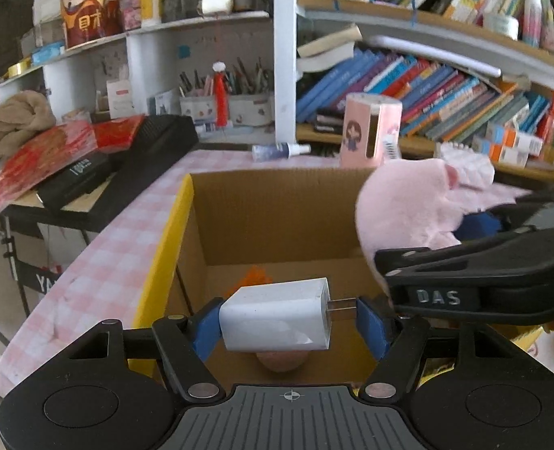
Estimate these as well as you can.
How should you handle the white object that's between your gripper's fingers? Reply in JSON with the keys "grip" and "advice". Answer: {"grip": "gentle but secure", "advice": "Keep it steady, avoid squeezing it too hard, and lower it before opening the fingers."}
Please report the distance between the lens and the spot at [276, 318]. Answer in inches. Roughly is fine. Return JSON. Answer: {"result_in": 5}
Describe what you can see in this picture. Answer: A black gripper is holding a white roll-shaped object with a thin metallic rod over an open box on a table, with shelves of books and pots of pens and tools behind it.
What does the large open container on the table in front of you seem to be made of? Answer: It seems to be made of brown cardboard.
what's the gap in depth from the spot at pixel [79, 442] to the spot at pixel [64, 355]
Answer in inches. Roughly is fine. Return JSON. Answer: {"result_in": 1}
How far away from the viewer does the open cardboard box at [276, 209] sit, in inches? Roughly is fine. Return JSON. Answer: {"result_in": 12}
